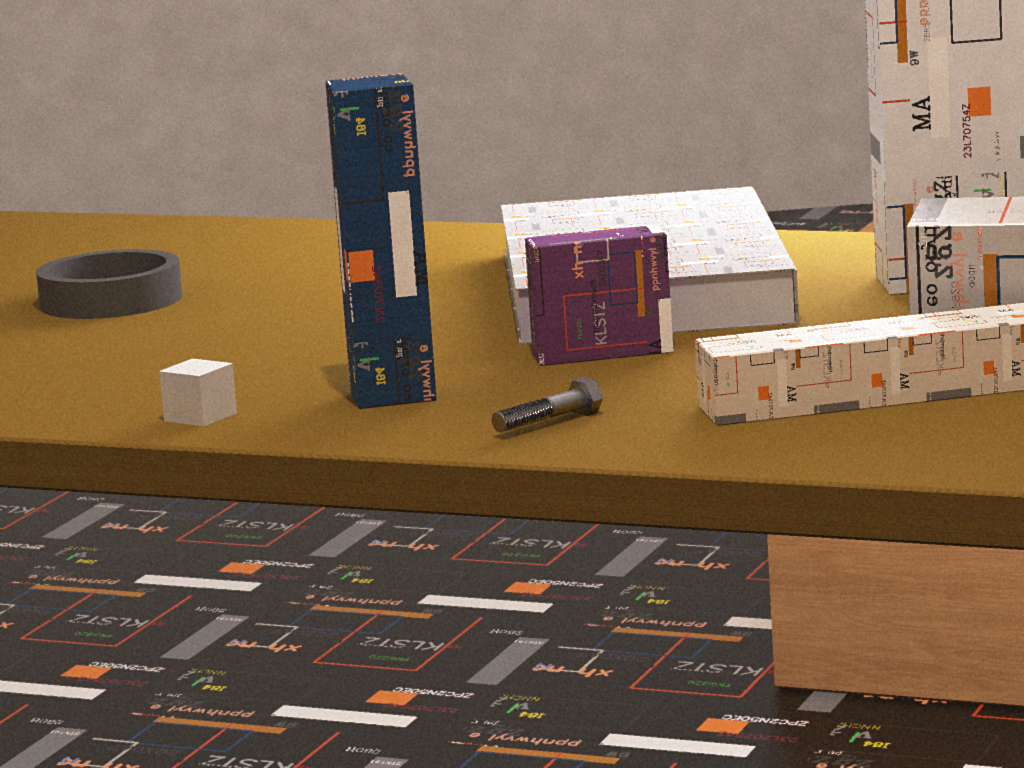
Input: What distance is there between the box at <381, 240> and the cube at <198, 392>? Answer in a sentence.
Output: The box at <381, 240> and the cube at <198, 392> sit about 13 centimetres from each other.
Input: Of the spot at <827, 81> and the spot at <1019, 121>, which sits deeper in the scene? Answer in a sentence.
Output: For the spot at <827, 81> versus the spot at <1019, 121>, the deeper object is the spot at <827, 81>.
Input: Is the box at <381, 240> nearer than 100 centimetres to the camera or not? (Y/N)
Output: N
